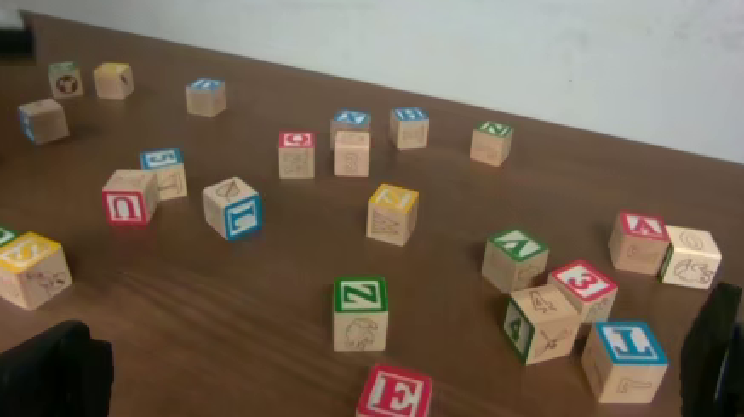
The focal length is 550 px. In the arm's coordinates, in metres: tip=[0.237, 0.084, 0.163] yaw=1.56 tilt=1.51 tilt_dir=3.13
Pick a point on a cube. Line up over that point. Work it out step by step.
Cube: pixel (625, 365)
Where the gripper would land: below the image
Error right in the image ≈ 0.137 m
Error up in the image ≈ 0.133 m
Image right, in the arm's axes = (cos(yaw), sin(yaw)) = (cos(1.56), sin(1.56)) = (0.011, 1.000)
Image up, in the arm's axes = (-sin(yaw), cos(yaw)) = (-1.000, 0.011)
Move = error right × image right + error up × image up = 0.137 × (0.011, 1.000) + 0.133 × (-1.000, 0.011) = (-0.131, 0.138) m
New position = tip + move = (0.237, 0.084) + (-0.131, 0.138) = (0.106, 0.222) m
Length of the move = √((-0.131)² + 0.138²) = 0.190 m
Lined up already (within 0.02 m)? 0.190 ≥ 0.02, so no
